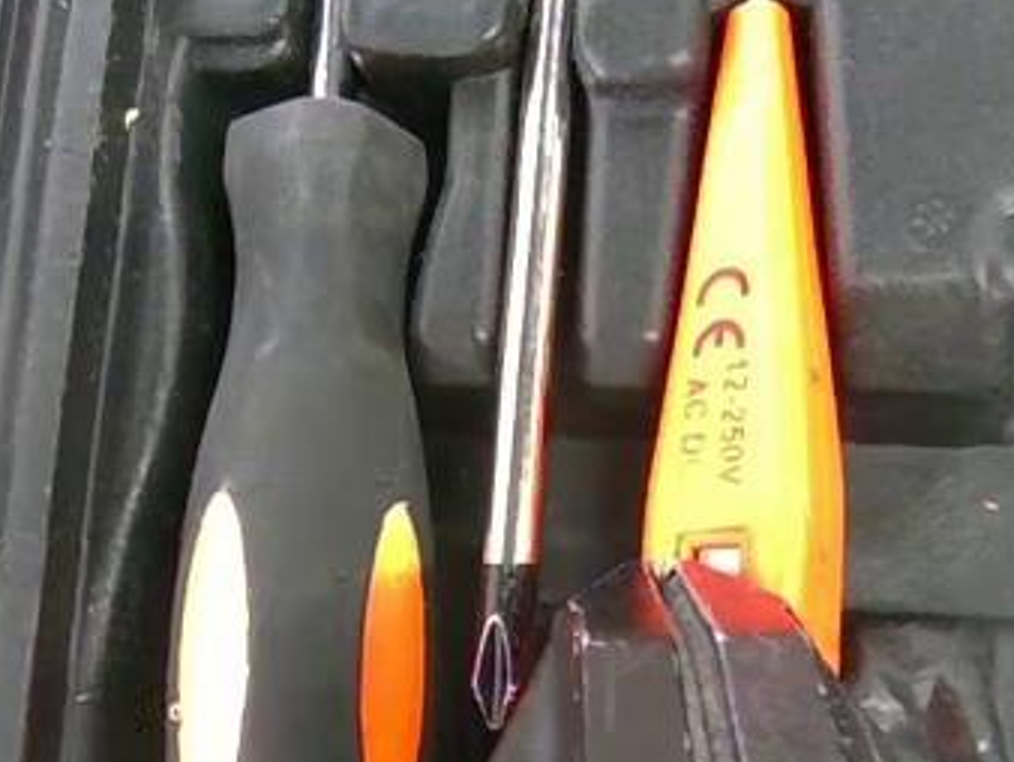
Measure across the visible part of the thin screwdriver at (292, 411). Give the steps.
Real span: about 1.9 cm
Edge pixels: (212, 408), (415, 416)
Span in the image = sqrt((415 - 212)^2 + (416 - 408)^2) = 203 px
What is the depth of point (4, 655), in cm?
10.3
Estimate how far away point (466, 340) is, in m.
0.113
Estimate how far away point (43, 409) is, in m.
0.106
